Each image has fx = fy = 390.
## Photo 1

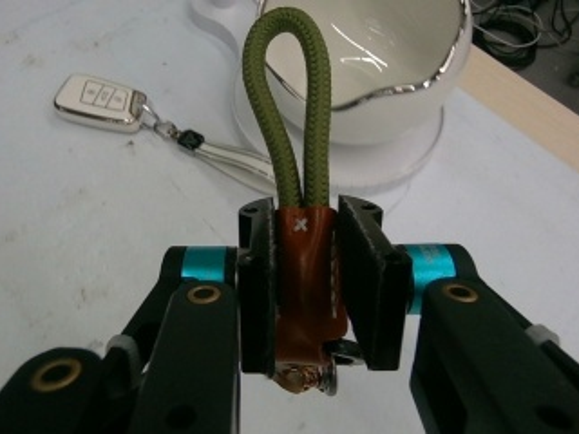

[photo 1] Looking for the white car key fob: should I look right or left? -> Left.
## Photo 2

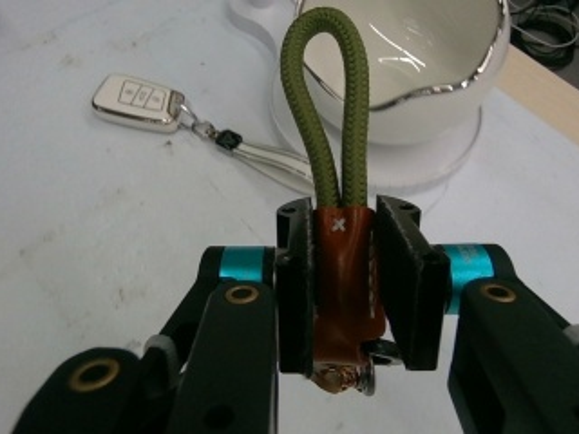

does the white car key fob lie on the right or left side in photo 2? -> Left.
